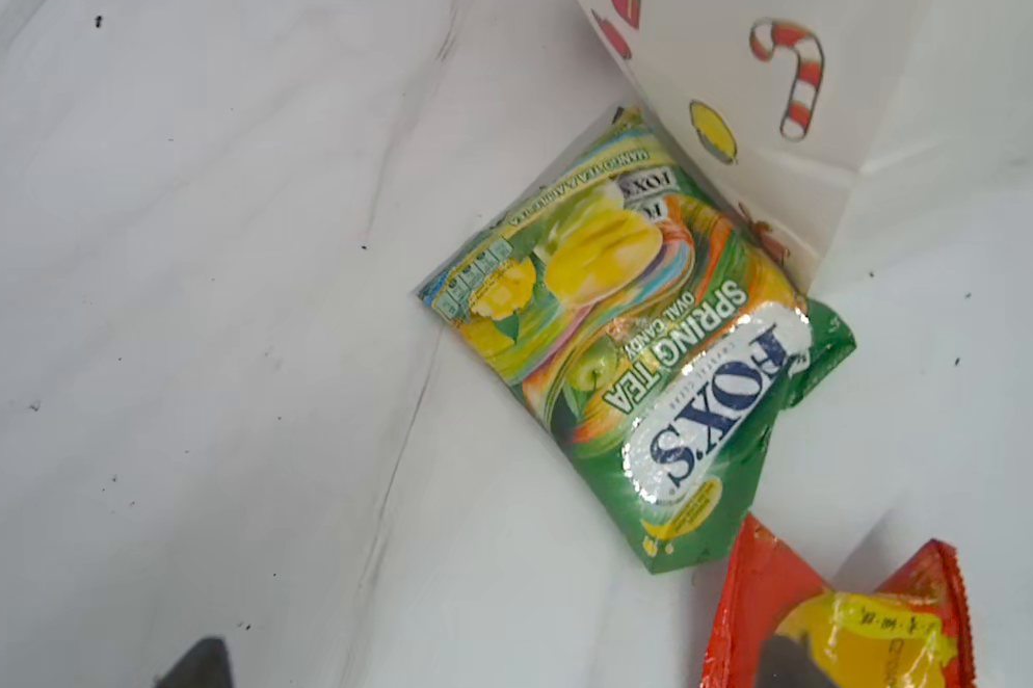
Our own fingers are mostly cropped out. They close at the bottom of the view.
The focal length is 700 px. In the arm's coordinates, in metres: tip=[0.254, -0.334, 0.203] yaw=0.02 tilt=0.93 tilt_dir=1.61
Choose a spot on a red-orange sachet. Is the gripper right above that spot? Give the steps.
Red-orange sachet: at (869, 649)
Spot straight below the gripper: (512, 662)
Offset right in the image ≈ 0.120 m
Offset up in the image ≈ 0.003 m
Image right, in the arm's axes = (cos(yaw), sin(yaw)) = (cos(0.02), sin(0.02)) = (1.000, 0.020)
Image up, in the arm's axes = (-sin(yaw), cos(yaw)) = (-0.020, 1.000)
Move = offset right * image right + offset up * image up = 0.120 * (1.000, 0.020) + 0.003 * (-0.020, 1.000) = (0.120, 0.005) m
New position = tip + move = (0.254, -0.334) + (0.120, 0.005) = (0.374, -0.329) m
Length of the move = sqrt(0.120^2 + 0.005^2) = 0.120 m
Lined up (within 0.02 m)? 0.120 >= 0.02, so no
